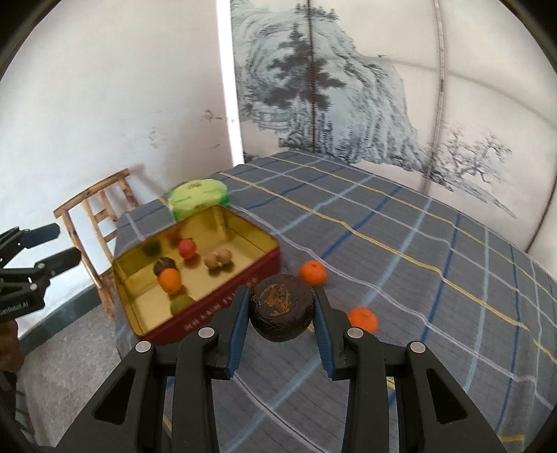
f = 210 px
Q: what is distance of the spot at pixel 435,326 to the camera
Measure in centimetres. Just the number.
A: 22.4
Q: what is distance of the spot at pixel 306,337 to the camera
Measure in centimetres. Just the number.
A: 23.9
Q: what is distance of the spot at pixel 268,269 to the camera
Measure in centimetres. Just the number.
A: 30.4
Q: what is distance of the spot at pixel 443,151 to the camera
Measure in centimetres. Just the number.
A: 51.8
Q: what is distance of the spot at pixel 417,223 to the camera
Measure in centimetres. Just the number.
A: 42.2
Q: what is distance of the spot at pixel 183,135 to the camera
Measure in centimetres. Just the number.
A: 97.5
